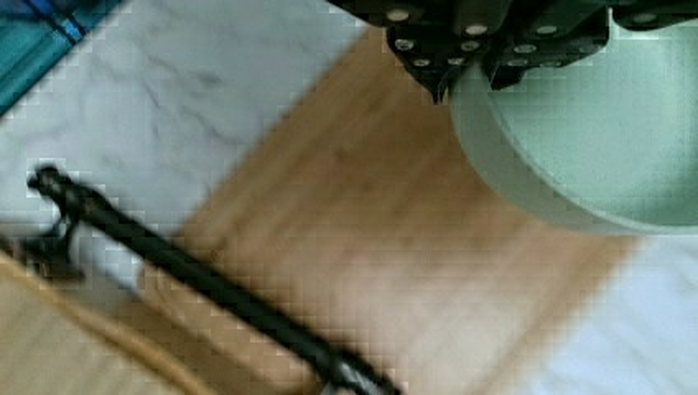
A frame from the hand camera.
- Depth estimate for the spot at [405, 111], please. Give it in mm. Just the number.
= 433
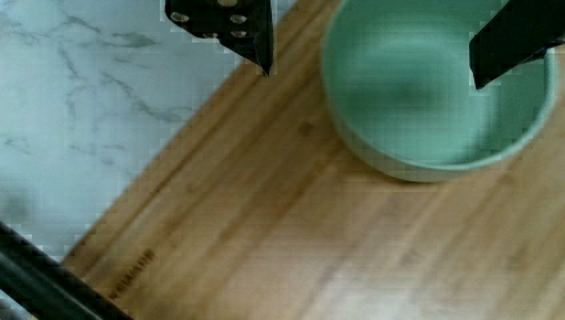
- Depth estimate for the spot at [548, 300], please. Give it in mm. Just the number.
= 222
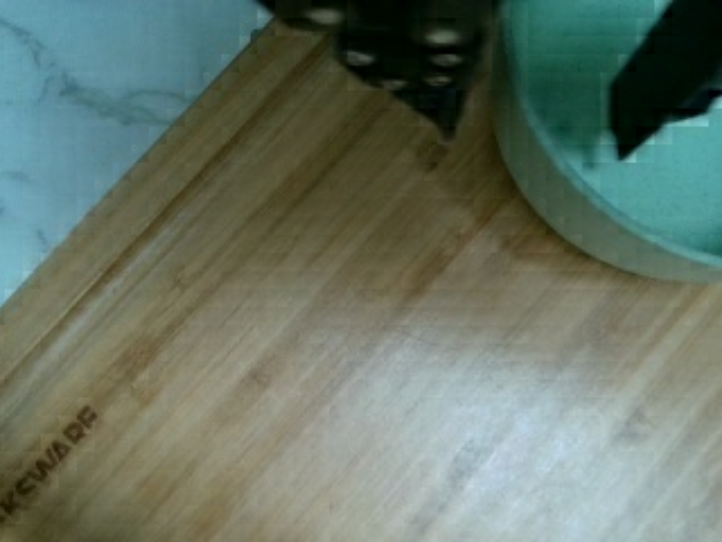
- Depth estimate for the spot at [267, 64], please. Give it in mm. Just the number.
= 210
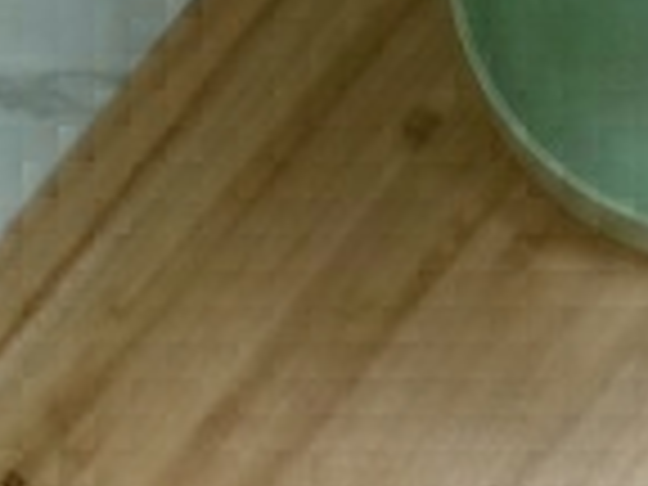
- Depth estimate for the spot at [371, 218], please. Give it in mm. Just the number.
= 317
